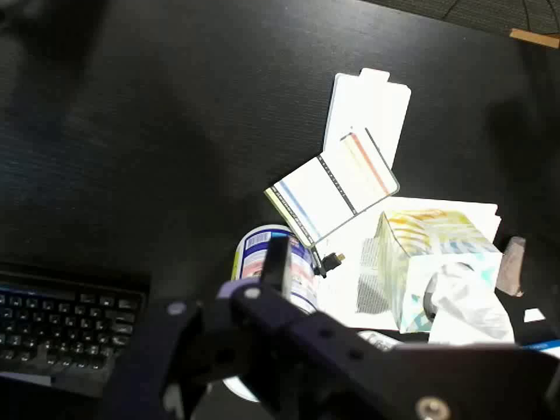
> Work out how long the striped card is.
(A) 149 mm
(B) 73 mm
A
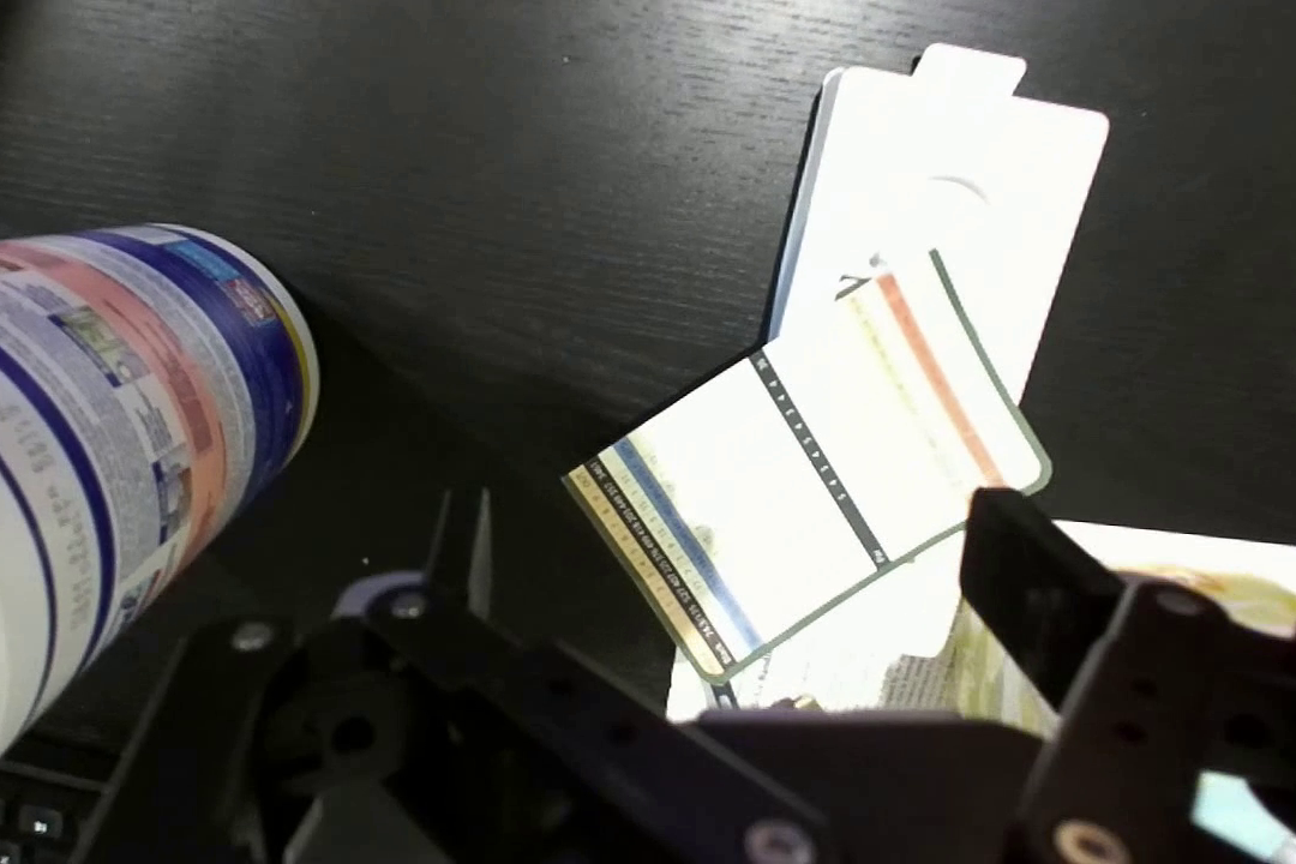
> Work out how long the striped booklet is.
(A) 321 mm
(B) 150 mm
B
